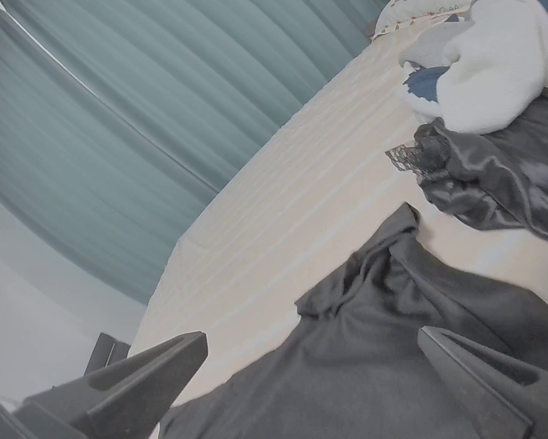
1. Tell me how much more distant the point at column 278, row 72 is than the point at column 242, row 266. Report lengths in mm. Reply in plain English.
729 mm behind.
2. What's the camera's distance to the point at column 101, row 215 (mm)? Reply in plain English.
It's about 1687 mm away.
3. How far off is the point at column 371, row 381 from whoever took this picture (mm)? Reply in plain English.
It's 138 mm away.
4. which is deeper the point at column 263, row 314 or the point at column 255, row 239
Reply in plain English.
The point at column 255, row 239 is farther.
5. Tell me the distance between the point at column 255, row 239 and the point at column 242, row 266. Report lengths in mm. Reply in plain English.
roughly 62 mm
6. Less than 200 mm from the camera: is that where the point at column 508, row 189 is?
yep
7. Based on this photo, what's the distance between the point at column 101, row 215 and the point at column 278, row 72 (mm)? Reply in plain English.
That's roughly 1703 mm.
